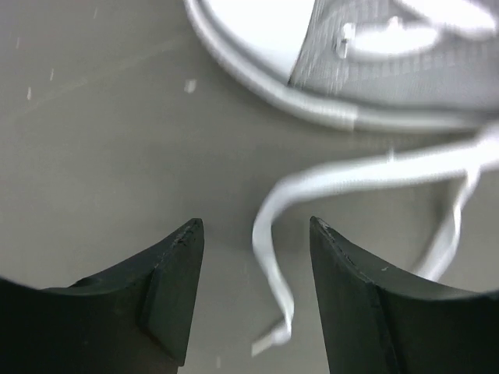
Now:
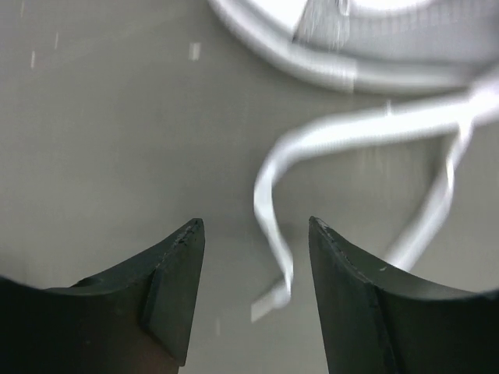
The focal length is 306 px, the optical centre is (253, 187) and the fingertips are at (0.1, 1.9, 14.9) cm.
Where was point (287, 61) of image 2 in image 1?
[283, 101]
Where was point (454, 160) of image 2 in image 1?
[461, 203]
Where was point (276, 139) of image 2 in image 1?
[276, 181]
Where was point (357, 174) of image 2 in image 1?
[360, 218]
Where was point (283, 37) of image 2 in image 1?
[278, 80]
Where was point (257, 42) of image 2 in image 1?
[253, 83]
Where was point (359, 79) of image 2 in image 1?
[359, 120]
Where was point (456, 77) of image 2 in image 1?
[463, 123]
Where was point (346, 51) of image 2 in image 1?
[345, 94]
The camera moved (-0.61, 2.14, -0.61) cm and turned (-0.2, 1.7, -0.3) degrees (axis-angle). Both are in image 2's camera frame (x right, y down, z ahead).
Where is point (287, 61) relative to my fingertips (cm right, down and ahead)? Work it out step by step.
In image 1: (283, 101)
Lens distortion: small
Corrected for the turn = (283, 101) rotated by (0.2, -1.7, 0.3) degrees = (274, 100)
Disparity in y = 100 - 61 = 39 px
Pixels from centre = 100 - 187 = -87 px
Depth = (focal length * move down - pixels from centre * move ahead) / disparity = (306 * 2.14 - (-87) * (-0.61)) / 39 = (654.84 - 53.07) / 39 = 601.77 / 39 = 15.4 cm
Right of the camera = (x - centre x) * depth / focal length = (287 - 253) * 15.4 / 306 = 1.7 cm
Down from the camera = (y - centre y) * depth / focal length = (61 - 187) * 15.4 / 306 = -6.3 cm
Offset = (right, down, depth) - fingertips = (1.7, -6.3, 15.4) - (0.1, 1.9, 14.9) = (1.6, -8.2, 0.5) cm
Would closing now pinch that exact spot? no
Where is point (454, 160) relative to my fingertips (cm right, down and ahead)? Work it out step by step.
In image 1: (461, 203)
Lens distortion: small
Corrected for the turn = (461, 203) rotated by (0.2, -1.7, 0.3) degrees = (448, 203)
Disparity in y = 203 - 160 = 43 px
Pixels from centre = 203 - 187 = 16 px
Depth = (focal length * move down - pixels from centre * move ahead) / disparity = (306 * 2.14 - 16 * (-0.61)) / 43 = (654.84 - (-9.76)) / 43 = 664.6 / 43 = 15.5 cm
Right of the camera = (x - centre x) * depth / focal length = (454 - 253) * 15.5 / 306 = 10.2 cm
Down from the camera = (y - centre y) * depth / focal length = (160 - 187) * 15.5 / 306 = -1.4 cm
Offset = (right, down, depth) - fingertips = (10.2, -1.4, 15.5) - (0.1, 1.9, 14.9) = (10.1, -3.3, 0.6) cm
Would closing now pinch that exact spot? no
